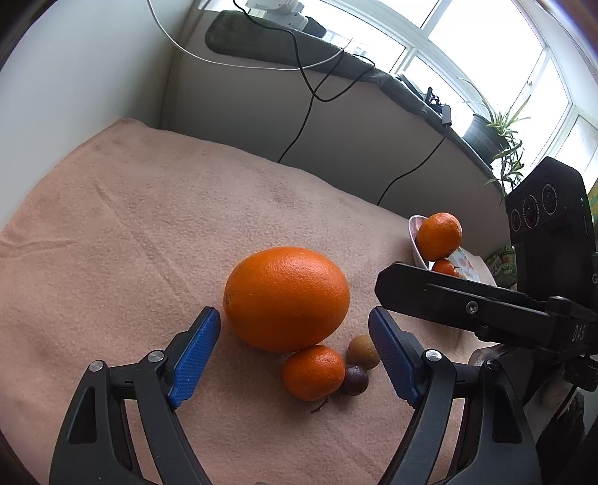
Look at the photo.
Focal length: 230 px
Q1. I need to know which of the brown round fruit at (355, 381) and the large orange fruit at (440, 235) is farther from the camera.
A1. the large orange fruit

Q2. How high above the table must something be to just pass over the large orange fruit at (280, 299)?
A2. 5.4 centimeters

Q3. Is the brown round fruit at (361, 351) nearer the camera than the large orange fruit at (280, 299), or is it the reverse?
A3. the large orange fruit

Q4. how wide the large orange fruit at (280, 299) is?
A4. 6.9 centimeters

